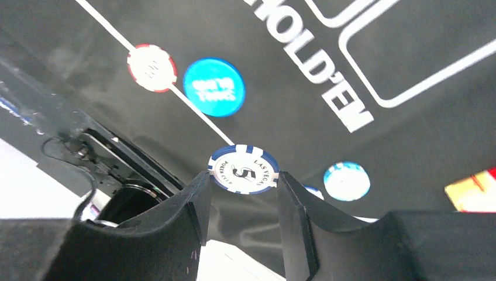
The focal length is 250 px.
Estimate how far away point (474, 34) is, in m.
0.165
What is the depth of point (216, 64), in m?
0.202
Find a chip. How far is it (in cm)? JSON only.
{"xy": [243, 167], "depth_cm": 13.5}
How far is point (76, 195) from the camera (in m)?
0.334
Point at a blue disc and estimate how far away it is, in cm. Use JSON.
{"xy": [212, 81], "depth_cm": 20.8}
